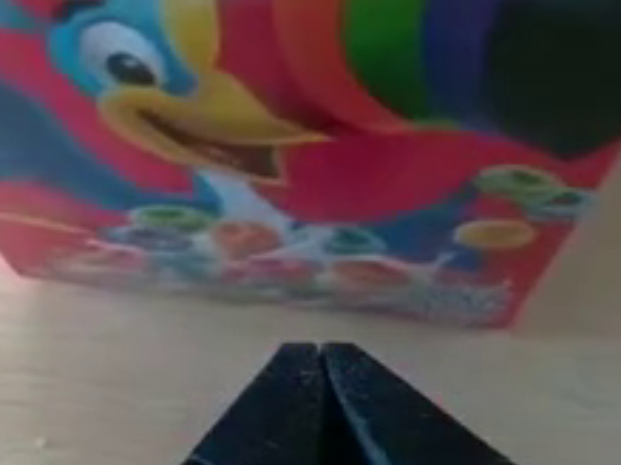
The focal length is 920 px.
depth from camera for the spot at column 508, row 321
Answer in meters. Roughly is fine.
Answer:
It's 0.13 m away.
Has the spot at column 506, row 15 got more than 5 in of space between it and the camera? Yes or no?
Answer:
no
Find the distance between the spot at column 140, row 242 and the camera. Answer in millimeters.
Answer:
Close to 115 mm.
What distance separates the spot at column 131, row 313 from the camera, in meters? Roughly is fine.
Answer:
Around 0.13 m.
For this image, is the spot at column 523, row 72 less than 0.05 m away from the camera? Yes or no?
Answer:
no
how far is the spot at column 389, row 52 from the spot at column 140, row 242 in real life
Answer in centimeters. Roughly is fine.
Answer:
Estimated: 6 cm.
